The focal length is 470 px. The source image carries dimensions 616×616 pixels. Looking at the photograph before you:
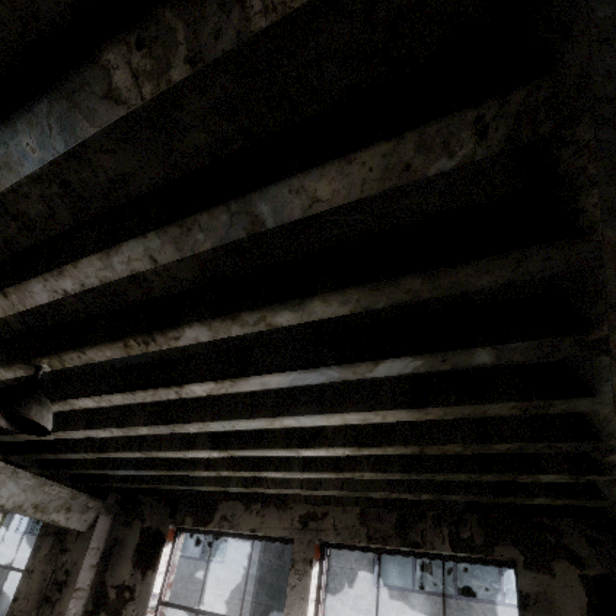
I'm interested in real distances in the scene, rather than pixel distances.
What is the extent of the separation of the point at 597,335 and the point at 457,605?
13.1 meters

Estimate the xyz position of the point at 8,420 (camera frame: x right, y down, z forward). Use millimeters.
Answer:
(-1866, 697, 2650)

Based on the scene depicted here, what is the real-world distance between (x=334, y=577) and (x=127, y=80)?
50.3 feet

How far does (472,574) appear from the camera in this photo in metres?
26.3

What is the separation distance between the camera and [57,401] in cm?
322

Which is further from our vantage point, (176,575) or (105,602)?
(176,575)

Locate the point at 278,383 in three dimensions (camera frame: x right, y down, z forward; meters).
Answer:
(-0.17, 0.41, 2.48)

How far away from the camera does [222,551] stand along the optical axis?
3355 centimetres

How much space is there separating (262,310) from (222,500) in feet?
13.2

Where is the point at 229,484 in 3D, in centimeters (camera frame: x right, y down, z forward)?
(-82, 182, 462)

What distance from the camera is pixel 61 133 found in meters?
1.31

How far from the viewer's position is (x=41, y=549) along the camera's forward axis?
6046 mm

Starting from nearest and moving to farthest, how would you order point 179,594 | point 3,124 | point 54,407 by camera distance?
point 3,124 < point 54,407 < point 179,594

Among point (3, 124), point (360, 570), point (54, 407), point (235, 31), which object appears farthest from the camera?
point (360, 570)

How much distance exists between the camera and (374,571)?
13.4 metres

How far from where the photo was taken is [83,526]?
546cm

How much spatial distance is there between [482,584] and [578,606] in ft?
88.6

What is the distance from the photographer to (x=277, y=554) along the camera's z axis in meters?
16.1

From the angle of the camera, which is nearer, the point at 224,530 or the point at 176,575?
the point at 224,530

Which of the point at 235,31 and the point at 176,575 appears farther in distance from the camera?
the point at 176,575

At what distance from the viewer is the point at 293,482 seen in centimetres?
430

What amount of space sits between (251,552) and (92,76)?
16833 mm

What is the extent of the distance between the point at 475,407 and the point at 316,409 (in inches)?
34.0
